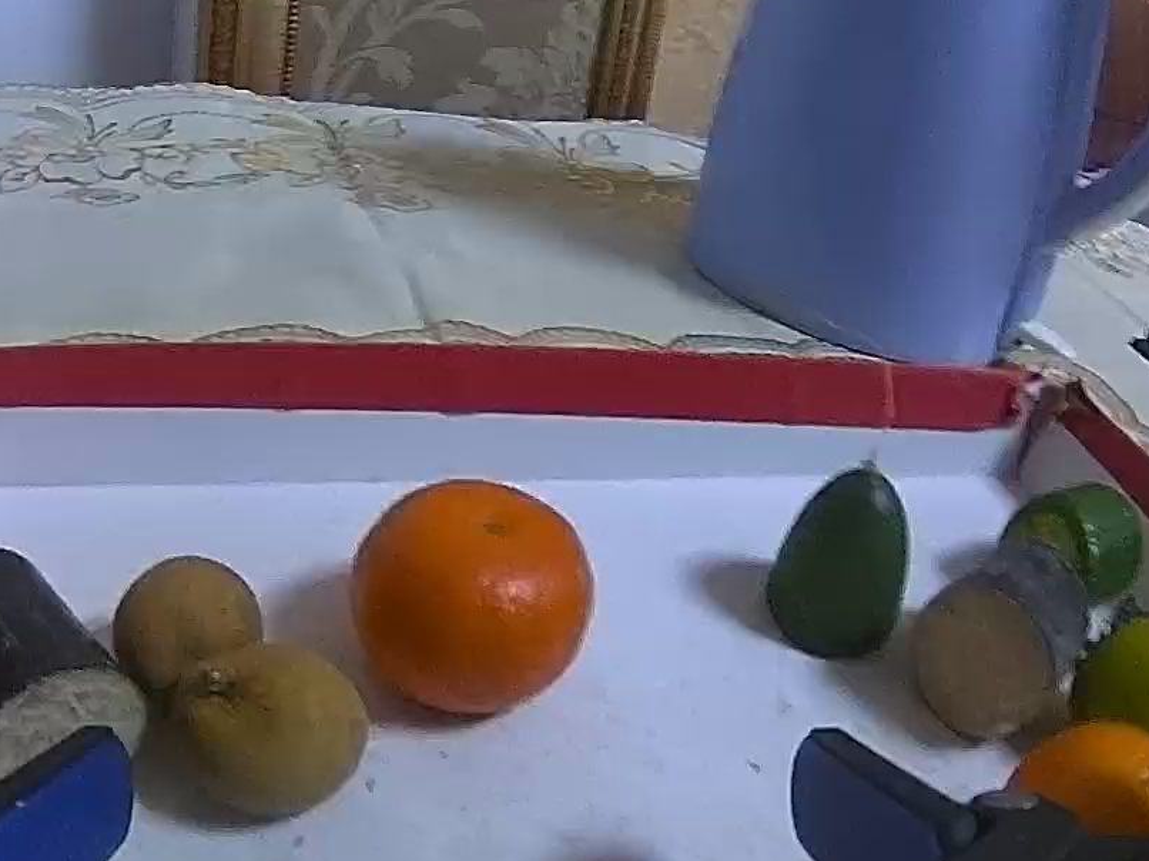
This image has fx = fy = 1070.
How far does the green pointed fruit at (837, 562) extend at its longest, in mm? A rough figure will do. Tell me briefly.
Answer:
Looks like 42 mm.
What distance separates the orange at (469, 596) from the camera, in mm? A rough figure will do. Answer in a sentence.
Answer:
That's 178 mm.
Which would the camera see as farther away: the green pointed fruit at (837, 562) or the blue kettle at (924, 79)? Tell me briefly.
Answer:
The blue kettle, I'd say.
